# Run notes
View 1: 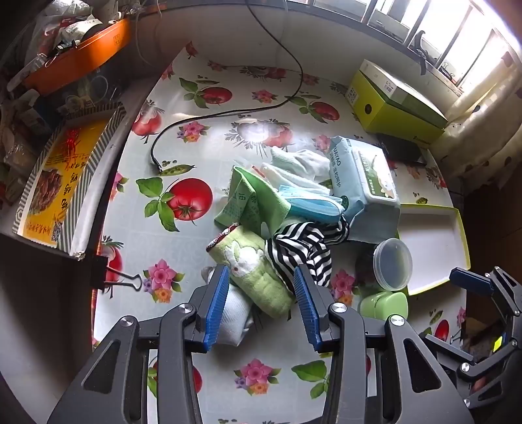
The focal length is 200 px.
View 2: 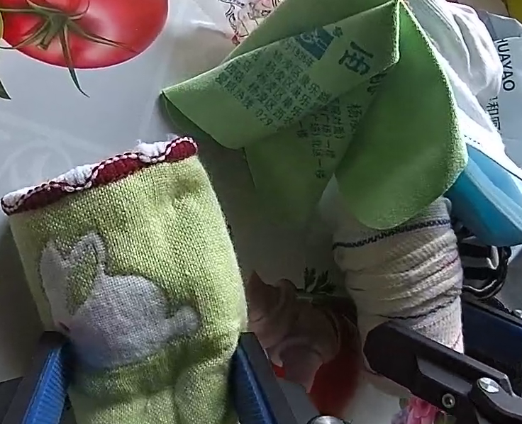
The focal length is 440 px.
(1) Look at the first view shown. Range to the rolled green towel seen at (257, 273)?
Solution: Approximately 20.8 cm.
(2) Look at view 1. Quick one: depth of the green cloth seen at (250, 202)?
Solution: Roughly 23.3 cm from the viewpoint.
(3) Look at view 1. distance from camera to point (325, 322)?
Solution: It's about 7.1 cm away.
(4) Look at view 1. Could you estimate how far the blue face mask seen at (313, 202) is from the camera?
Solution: It's about 22.0 cm away.
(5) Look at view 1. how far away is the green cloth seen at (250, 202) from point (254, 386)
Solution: roughly 24.1 cm
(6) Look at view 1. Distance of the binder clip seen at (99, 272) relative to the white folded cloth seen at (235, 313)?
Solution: Around 21.1 cm.
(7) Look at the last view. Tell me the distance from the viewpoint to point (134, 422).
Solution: 10.0 cm.
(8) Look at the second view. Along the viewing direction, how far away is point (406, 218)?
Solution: About 14.3 cm from the camera.
